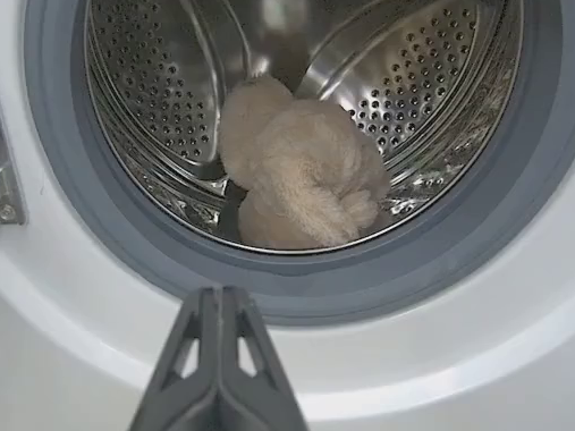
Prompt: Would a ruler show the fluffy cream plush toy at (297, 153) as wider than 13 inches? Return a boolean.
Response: False

